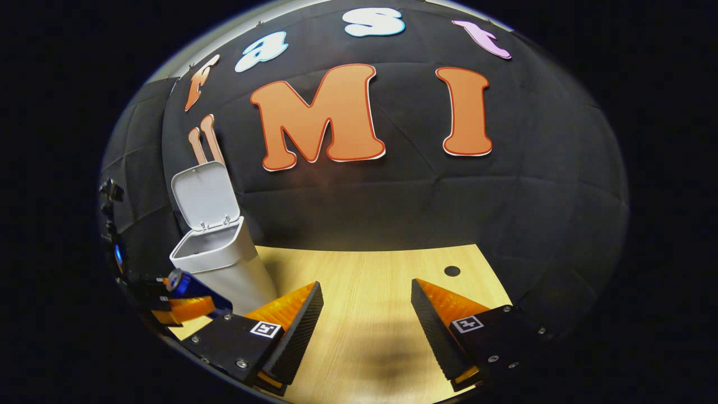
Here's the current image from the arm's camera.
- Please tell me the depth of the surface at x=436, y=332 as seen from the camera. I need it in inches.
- Approx. 3 inches.
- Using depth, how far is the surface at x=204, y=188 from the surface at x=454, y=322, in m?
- Approx. 0.67 meters.
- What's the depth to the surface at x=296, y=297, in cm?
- Approx. 11 centimeters.
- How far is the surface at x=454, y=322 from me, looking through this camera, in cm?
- Approx. 7 centimeters.
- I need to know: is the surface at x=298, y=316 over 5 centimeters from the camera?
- Yes.
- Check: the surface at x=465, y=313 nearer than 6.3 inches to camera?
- Yes.
